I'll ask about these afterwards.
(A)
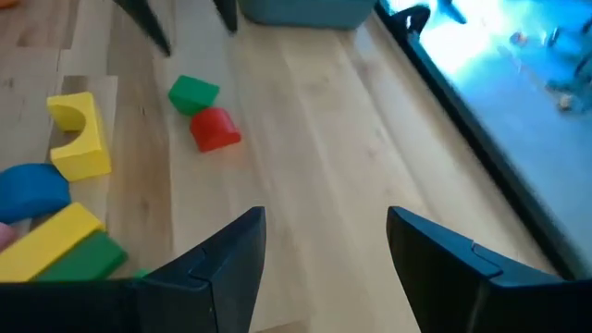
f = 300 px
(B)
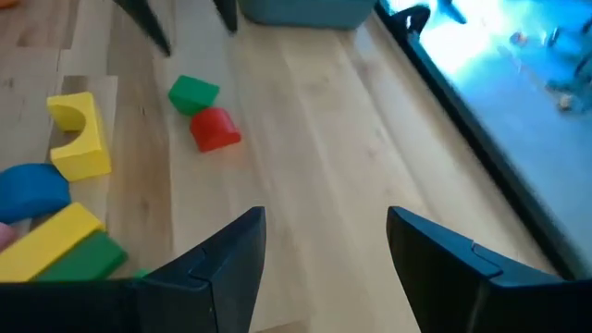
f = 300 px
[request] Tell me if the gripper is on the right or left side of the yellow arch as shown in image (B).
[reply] right
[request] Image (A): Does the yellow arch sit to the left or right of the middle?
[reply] left
